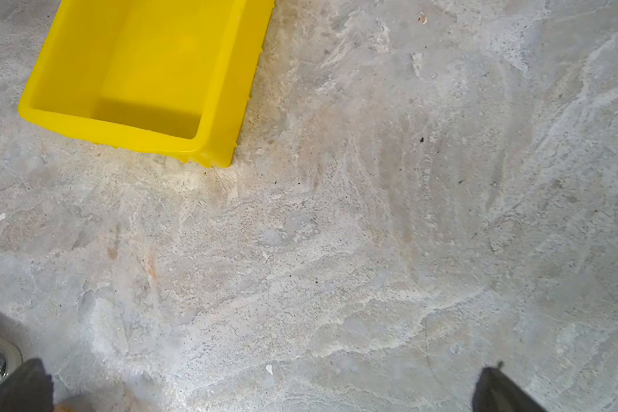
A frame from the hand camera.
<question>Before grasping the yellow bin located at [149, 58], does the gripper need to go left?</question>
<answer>Yes.</answer>
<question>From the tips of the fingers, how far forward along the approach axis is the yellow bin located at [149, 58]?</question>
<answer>About 0.34 metres.</answer>
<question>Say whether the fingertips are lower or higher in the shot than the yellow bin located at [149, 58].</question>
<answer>Lower.</answer>
